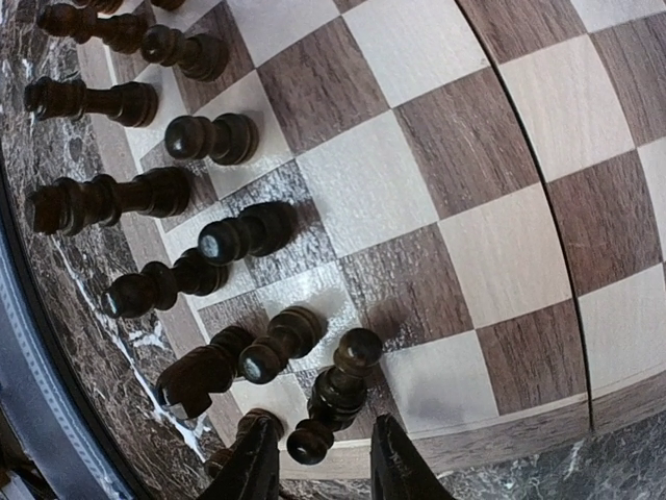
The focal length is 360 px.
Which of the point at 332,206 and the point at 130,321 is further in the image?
the point at 130,321

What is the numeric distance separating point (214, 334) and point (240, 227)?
5.7 cm

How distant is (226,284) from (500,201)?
0.087 metres

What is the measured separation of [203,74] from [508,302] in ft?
0.356

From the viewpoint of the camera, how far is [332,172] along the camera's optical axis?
0.307 feet

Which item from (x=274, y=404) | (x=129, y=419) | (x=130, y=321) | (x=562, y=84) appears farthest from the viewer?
(x=129, y=419)

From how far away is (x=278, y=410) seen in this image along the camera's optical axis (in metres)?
0.121

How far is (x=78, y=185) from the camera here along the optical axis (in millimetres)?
77

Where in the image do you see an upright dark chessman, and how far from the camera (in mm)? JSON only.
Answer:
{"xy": [335, 396], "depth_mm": 94}

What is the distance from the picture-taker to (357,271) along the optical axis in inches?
3.82

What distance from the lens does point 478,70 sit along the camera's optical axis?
0.073 meters

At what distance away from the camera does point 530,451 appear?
88 mm

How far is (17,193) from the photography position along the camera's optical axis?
0.723 ft

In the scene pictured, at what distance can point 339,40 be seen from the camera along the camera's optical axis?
0.275ft

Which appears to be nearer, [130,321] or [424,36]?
[424,36]

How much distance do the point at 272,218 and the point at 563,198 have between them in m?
0.076

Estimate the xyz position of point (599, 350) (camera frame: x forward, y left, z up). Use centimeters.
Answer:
(7.5, -7.6, -2.7)

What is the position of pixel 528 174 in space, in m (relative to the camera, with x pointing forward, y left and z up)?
(0.075, -0.049, 0.018)
